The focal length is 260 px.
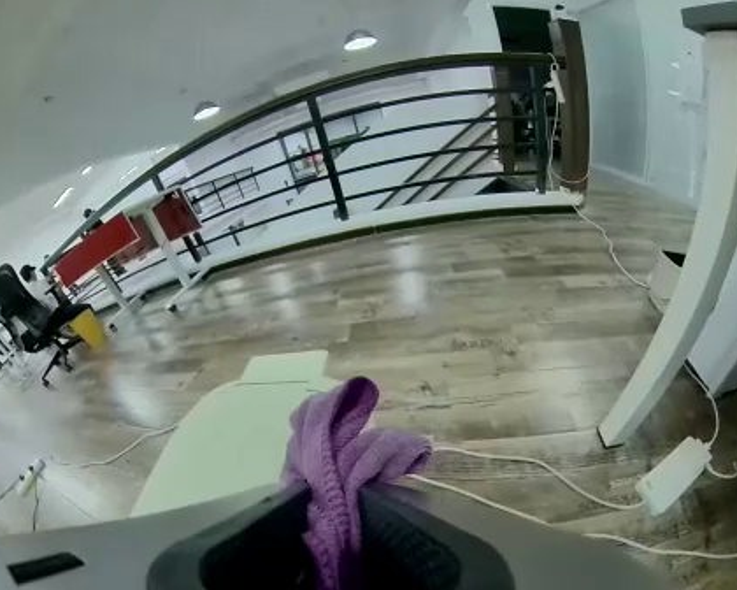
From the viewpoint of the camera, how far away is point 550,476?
0.42 metres

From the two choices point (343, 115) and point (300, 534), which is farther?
point (343, 115)

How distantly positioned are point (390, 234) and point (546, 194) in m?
1.20

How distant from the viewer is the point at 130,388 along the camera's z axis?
3.109 feet

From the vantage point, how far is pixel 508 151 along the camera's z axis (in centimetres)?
280.4

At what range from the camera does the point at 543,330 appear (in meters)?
0.79

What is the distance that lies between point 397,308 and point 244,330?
70.7 cm

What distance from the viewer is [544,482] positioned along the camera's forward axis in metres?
0.41

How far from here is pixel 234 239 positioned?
2.27 meters

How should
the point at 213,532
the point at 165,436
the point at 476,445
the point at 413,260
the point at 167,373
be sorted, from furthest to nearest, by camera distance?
the point at 413,260 > the point at 167,373 > the point at 165,436 > the point at 476,445 > the point at 213,532

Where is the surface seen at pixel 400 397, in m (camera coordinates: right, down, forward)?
(0.092, 0.272, 0.676)

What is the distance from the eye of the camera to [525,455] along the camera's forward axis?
474mm

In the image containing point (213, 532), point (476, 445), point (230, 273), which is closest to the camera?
point (213, 532)

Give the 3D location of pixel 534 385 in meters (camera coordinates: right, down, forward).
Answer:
(0.445, 0.218, 0.626)

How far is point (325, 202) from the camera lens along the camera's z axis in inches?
77.13

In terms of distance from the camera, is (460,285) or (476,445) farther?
(460,285)

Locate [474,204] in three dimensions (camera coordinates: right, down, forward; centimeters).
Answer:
(73.3, -63.8, 182.8)

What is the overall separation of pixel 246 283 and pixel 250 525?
1.79 meters

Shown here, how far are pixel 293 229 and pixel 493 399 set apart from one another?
203.3 centimetres

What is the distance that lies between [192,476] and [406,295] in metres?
1.01

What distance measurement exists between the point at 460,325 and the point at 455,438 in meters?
0.42

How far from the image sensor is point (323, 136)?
5.525 feet

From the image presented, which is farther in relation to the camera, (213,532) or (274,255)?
(274,255)
